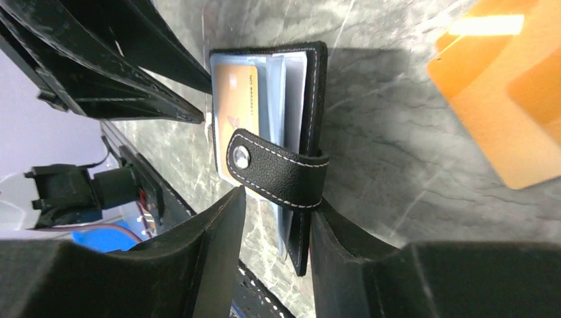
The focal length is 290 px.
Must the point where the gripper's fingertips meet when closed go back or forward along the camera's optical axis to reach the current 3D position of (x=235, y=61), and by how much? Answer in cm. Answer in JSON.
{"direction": "forward", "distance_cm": 2.5}

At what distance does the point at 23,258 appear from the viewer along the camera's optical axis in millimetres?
32

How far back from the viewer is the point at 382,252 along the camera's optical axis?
0.071 meters

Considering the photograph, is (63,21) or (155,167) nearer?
(63,21)

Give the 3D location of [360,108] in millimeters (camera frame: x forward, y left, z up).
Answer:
(138, -36, 24)

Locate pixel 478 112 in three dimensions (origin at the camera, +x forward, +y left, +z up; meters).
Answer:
(0.099, -0.067, 0.016)

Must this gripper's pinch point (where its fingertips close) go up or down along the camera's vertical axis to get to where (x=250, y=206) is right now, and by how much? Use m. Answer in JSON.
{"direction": "down", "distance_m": 0.022}

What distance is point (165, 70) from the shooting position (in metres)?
0.224

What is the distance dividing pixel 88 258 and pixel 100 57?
15.6 centimetres

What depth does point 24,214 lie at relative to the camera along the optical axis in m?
0.367

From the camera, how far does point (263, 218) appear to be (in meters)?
0.230

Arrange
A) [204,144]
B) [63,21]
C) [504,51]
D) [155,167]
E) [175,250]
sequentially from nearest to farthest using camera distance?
[175,250], [504,51], [63,21], [204,144], [155,167]

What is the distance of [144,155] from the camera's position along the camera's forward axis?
0.462 meters

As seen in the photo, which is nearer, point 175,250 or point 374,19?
point 175,250

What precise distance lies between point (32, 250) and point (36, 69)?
18.3 centimetres

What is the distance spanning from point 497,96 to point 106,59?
183 mm

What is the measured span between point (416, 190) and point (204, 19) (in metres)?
0.203

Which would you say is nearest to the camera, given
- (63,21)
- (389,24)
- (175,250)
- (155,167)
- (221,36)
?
(175,250)

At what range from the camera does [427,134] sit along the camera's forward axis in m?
0.117

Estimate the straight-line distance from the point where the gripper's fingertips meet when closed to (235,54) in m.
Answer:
0.091

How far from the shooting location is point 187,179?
1.114ft

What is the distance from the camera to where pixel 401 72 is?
0.392 ft

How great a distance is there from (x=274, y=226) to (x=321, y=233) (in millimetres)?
139

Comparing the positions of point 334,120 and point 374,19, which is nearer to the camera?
point 374,19

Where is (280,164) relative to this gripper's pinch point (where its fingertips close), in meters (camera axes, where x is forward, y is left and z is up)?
(-0.033, -0.003, 0.016)

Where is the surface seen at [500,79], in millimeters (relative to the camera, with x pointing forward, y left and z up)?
(93, -70, 25)

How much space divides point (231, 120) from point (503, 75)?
0.487 ft
